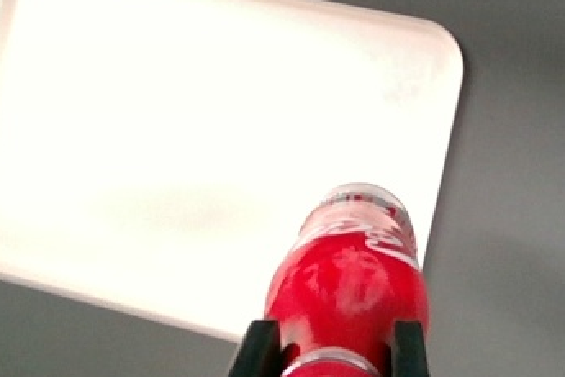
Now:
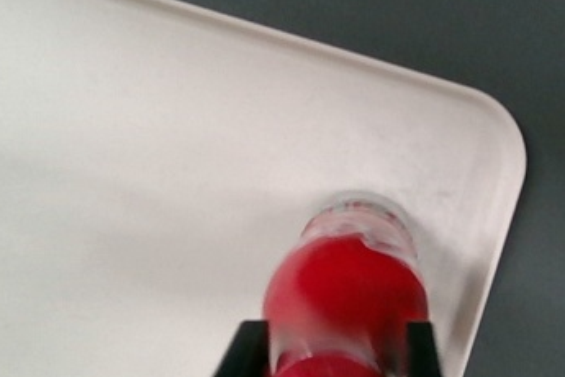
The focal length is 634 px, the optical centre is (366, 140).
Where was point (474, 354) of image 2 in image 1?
[443, 192]
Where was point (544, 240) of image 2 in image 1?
[482, 114]
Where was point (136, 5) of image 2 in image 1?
out of view
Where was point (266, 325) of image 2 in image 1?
on the gripper
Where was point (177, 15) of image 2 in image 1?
out of view
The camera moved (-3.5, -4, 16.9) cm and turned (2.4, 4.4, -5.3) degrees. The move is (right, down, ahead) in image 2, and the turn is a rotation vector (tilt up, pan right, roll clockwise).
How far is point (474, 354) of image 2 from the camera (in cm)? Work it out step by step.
Same point in image 1: (443, 192)
Lens distortion: small
With the camera's turn undone = (443, 192) rotated by (-2.4, -4.4, 5.3) degrees = (388, 223)
Disparity in y = 223 - 354 = -131 px
Pixels from centre = 223 - 140 = 83 px
Depth = (focal length · move down - pixels from centre · move ahead) / disparity = (634 · (-4) - 83 · 16.9) / (-131) = (-2536 - 1402.7) / (-131) = -3938.7 / (-131) = 30.1 cm
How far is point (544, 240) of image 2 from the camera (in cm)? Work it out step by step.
Same point in image 1: (482, 114)
Lens distortion: small
With the camera's turn undone = (482, 114) rotated by (-2.4, -4.4, 5.3) degrees = (433, 149)
Disparity in x = 433 - 544 = -111 px
Pixels from centre = 433 - 366 = 67 px
Depth = (focal length · move right - pixels from centre · move ahead) / disparity = (634 · (-3.5) - 67 · 16.9) / (-111) = (-2219 - 1132.3) / (-111) = -3351.3 / (-111) = 30.2 cm
